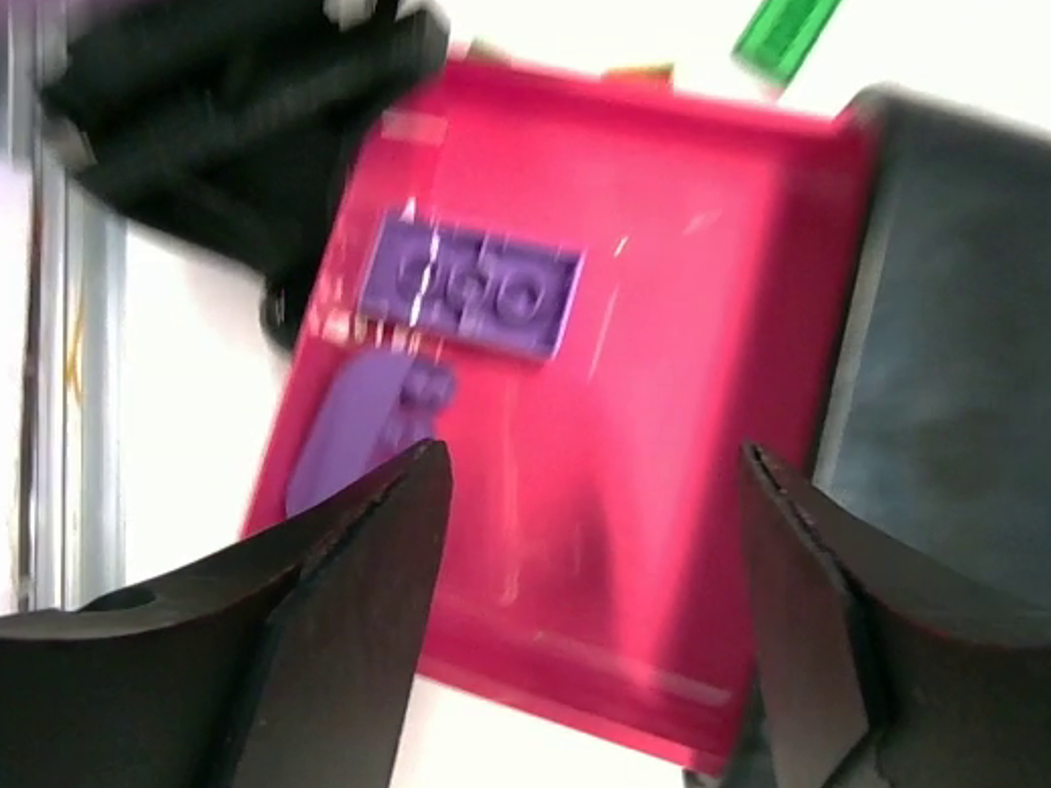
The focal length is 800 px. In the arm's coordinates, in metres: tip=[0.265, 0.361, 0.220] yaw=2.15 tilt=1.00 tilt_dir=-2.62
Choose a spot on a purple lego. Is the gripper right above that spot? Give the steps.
Purple lego: at (473, 287)
Where the gripper would land: (574, 459)
Gap right in the image: about -0.031 m
Gap up in the image: about 0.049 m
Image right, in the arm's axes = (cos(yaw), sin(yaw)) = (cos(2.15), sin(2.15)) = (-0.547, 0.837)
Image up, in the arm's axes = (-sin(yaw), cos(yaw)) = (-0.837, -0.547)
Move = gap right * image right + gap up * image up = -0.031 * (-0.547, 0.837) + 0.049 * (-0.837, -0.547) = (-0.024, -0.053) m
New position = tip + move = (0.265, 0.361) + (-0.024, -0.053) = (0.241, 0.308) m
Distance to move = sqrt((-0.024)^2 + (-0.053)^2) = 0.058 m
Lined up (within 0.02 m)? 0.058 >= 0.02, so no
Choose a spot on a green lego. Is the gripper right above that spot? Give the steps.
Green lego: at (784, 29)
Where the gripper would land: (574, 459)
Gap right in the image: about 0.099 m
Gap up in the image: about 0.203 m
Image right, in the arm's axes = (cos(yaw), sin(yaw)) = (cos(2.15), sin(2.15)) = (-0.547, 0.837)
Image up, in the arm's axes = (-sin(yaw), cos(yaw)) = (-0.837, -0.547)
Move = gap right * image right + gap up * image up = 0.099 * (-0.547, 0.837) + 0.203 * (-0.837, -0.547) = (-0.224, -0.028) m
New position = tip + move = (0.265, 0.361) + (-0.224, -0.028) = (0.041, 0.333) m
Distance to move = sqrt((-0.224)^2 + (-0.028)^2) = 0.226 m
Lined up (within 0.02 m)? 0.226 >= 0.02, so no
